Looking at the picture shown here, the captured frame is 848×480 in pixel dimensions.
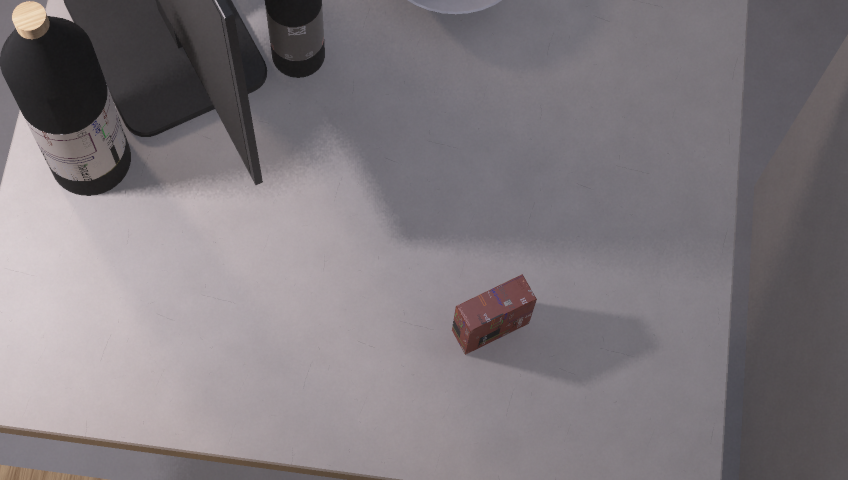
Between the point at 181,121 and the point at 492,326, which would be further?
the point at 181,121

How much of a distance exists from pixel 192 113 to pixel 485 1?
1.162ft

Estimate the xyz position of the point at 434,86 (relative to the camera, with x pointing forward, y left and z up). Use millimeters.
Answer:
(1653, -12, 172)

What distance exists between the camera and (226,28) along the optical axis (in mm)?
1167

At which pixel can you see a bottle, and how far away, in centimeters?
[65,100], 138.6 centimeters

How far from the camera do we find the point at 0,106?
2421 mm

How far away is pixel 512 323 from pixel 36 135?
1.699 ft

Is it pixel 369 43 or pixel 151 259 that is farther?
pixel 369 43

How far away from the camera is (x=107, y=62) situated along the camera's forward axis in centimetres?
163.9

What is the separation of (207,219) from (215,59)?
31.2 centimetres

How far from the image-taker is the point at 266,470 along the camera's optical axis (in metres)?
2.219

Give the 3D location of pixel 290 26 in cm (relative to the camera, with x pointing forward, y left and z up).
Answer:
(154.3, 14.0, 22.4)

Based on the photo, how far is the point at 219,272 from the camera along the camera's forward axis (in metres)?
1.565

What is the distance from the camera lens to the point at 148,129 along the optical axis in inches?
63.43

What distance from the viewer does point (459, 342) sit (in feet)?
5.050

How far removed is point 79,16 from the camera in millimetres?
1658

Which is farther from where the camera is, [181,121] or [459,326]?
[181,121]

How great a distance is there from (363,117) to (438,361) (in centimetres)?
29.3
